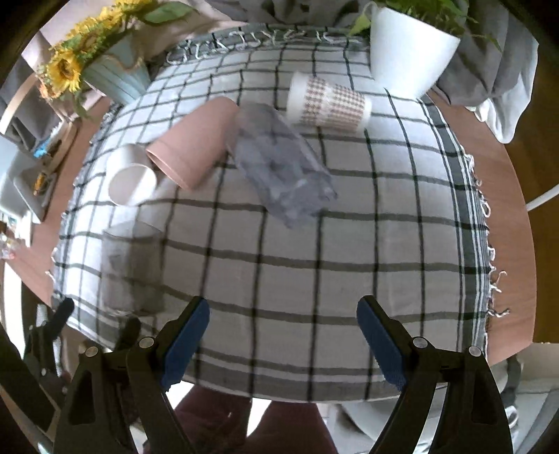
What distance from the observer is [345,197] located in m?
0.22

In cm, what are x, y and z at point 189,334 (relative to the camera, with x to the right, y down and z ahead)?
(-4.1, 4.2, 8.3)

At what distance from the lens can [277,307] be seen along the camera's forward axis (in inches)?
7.73

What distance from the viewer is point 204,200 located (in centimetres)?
23.1

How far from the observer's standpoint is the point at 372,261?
199 millimetres

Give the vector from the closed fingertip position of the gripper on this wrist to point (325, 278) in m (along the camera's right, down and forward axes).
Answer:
(0.040, 0.000, 0.070)

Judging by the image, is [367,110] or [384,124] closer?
[367,110]

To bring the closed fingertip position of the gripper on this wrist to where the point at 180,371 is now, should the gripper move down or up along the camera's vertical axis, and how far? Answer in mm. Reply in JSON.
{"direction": "down", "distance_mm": 17}

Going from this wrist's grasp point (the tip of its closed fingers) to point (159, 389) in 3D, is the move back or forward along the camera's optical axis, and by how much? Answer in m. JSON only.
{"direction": "back", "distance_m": 0.083}

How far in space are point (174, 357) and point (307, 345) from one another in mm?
145

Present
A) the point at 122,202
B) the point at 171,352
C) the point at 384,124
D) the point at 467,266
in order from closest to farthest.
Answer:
the point at 171,352
the point at 467,266
the point at 122,202
the point at 384,124

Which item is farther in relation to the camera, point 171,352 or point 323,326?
point 323,326

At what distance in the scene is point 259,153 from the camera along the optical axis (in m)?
0.17

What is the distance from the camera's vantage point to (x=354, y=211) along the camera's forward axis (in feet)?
0.70

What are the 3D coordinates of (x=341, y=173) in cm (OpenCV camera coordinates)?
(6.5, -7.4, 22.5)

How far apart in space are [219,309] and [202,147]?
6.45 inches

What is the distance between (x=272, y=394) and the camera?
174mm

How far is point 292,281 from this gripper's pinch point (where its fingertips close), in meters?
0.07

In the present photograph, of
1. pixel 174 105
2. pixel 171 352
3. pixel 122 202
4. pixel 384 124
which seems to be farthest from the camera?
pixel 174 105

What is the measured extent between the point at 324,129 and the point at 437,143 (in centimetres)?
17.2

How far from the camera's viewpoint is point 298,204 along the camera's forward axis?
6.76 inches

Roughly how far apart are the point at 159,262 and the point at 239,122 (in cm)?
17.5

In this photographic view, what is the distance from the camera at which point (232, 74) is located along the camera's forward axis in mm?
292

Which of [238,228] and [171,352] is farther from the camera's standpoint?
[238,228]

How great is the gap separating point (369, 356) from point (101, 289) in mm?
344

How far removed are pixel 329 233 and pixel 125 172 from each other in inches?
9.41

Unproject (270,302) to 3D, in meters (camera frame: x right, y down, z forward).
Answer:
(-0.011, 0.059, 0.198)
